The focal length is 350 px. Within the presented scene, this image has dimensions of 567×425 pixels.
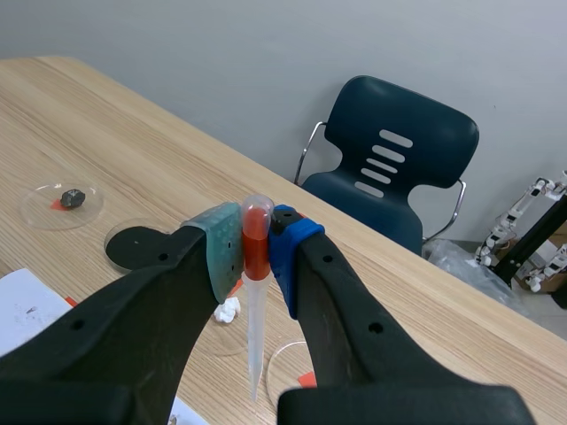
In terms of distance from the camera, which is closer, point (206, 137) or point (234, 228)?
point (234, 228)

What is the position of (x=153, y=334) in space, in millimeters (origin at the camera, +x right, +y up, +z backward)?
(-29, -27, -74)

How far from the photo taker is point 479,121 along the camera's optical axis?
128.7 centimetres

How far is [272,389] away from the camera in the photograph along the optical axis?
1.108 ft

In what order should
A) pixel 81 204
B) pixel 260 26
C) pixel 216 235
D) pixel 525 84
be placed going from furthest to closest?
pixel 525 84 → pixel 260 26 → pixel 81 204 → pixel 216 235

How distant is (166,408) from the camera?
0.080m

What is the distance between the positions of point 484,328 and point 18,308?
1.840 ft

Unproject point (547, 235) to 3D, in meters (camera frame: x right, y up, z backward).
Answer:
(1.153, -0.112, -1.527)

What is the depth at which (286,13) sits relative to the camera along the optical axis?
978 millimetres

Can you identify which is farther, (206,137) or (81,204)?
(206,137)

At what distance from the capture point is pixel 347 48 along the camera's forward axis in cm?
106.1

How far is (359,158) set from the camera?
1.164 metres

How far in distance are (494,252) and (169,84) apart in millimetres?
1668

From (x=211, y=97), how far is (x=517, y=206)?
1.370 m

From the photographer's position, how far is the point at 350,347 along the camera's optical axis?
0.198ft

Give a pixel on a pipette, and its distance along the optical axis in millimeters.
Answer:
(255, 328), 142 millimeters

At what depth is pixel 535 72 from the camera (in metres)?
1.163

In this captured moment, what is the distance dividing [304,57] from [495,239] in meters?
1.265
